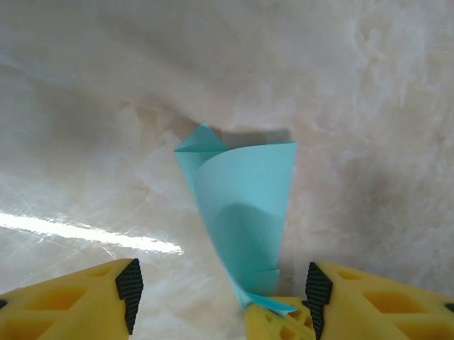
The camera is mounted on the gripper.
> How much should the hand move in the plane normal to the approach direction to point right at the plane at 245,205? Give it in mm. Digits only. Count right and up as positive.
13, -22
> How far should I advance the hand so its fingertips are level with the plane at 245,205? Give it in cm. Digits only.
7.6
